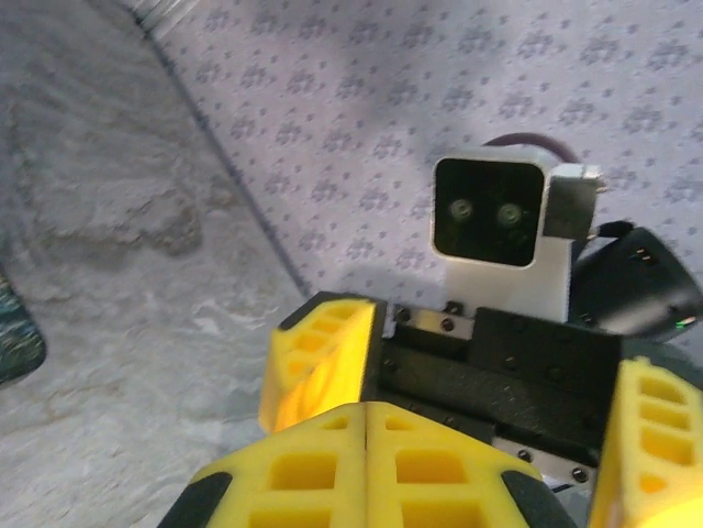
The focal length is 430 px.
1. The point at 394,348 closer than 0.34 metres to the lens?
Yes
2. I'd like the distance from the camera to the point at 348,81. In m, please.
0.699
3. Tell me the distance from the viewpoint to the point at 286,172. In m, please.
0.749
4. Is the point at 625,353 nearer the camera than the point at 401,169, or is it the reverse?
point at 625,353
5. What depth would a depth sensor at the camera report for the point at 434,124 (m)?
0.675
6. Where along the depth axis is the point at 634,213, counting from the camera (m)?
0.621
